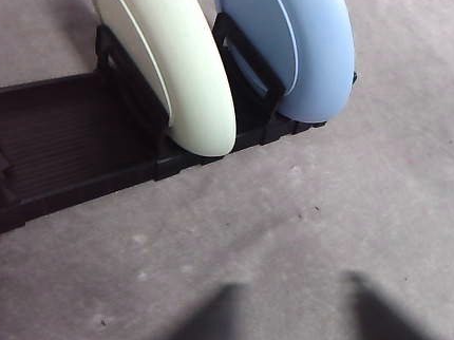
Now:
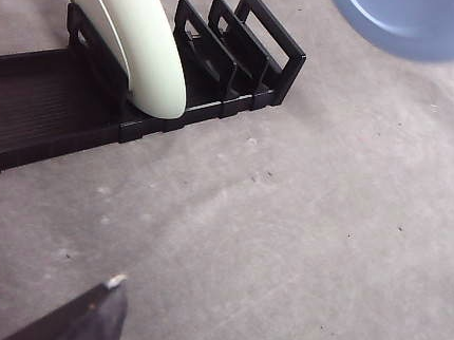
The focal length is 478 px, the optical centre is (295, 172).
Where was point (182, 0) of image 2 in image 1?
[221, 15]
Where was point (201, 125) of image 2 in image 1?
[241, 154]
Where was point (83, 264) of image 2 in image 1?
[120, 332]
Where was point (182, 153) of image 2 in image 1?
[222, 189]
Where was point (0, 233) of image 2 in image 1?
[27, 299]
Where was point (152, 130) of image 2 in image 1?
[190, 164]
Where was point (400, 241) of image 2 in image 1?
out of view
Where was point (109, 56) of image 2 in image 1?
[145, 89]
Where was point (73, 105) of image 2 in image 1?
[103, 138]
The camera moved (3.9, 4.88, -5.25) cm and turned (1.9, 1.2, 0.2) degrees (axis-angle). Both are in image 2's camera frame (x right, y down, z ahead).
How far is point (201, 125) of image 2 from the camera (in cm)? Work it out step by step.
Same point in image 1: (241, 154)
Lens distortion: small
Without the rotation = (241, 154) rotated by (-1.9, -1.2, -0.2) degrees = (231, 170)
Shift in y = 170 − 125 = 45 px
Pixels from centre = 170 − 172 = -2 px
Depth = (focal length × move down − pixels from centre × move ahead) ÷ shift = (478 × 4.88 − (-2) × (-5.25)) ÷ 45 = (2332.64 − 10.5) ÷ 45 = 2322.14 ÷ 45 = 51.6 cm
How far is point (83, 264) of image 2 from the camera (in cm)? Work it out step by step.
Same point in image 1: (120, 332)
Lens distortion: small
Without the rotation = (120, 332) rotated by (-1.9, -1.2, -0.2) degrees = (107, 352)
Shift in y = 352 − 264 = 88 px
Pixels from centre = 352 − 172 = 180 px
Depth = (focal length × move down − pixels from centre × move ahead) ÷ shift = (478 × 4.88 − 180 × (-5.25)) ÷ 88 = (2332.64 − (-945)) ÷ 88 = 3277.64 ÷ 88 = 37.2 cm
